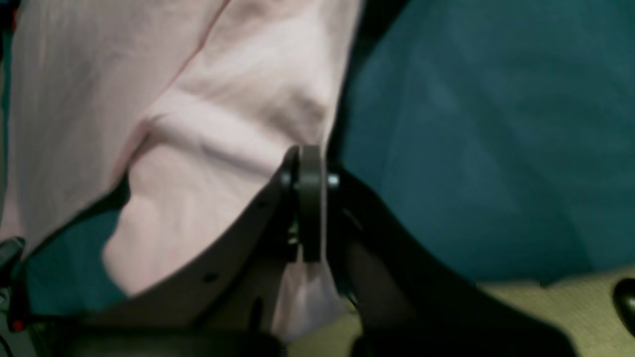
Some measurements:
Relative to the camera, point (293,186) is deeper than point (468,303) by 4.2 centimeters.
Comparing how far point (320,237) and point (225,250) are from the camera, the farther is point (320,237).
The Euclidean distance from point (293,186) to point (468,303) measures 6.0 centimeters.
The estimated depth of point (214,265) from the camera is 6.0 centimeters.
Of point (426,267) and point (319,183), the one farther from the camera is point (319,183).
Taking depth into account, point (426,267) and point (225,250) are 4.7 centimeters apart.
